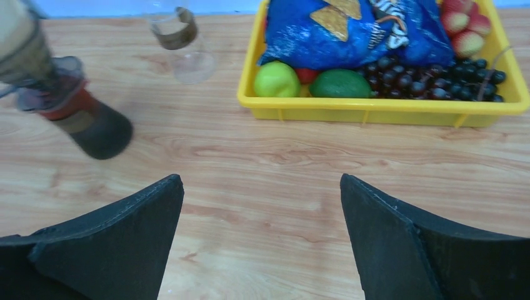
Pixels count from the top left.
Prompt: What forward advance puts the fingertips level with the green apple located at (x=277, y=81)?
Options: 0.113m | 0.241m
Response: 0.241m

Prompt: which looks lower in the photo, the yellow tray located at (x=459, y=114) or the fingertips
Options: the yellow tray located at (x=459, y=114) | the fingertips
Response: the fingertips

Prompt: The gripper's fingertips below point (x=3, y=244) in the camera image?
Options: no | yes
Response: no

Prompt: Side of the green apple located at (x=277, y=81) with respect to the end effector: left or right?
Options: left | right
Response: right

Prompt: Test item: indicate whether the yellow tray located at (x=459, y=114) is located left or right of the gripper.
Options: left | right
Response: right

